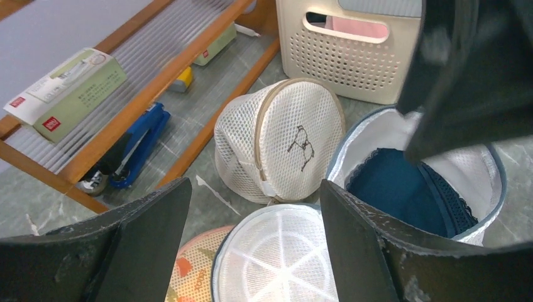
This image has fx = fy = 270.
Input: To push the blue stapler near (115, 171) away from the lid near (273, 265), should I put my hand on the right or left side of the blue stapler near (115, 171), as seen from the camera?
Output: right
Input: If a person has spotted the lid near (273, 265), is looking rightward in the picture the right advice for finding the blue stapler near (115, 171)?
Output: no
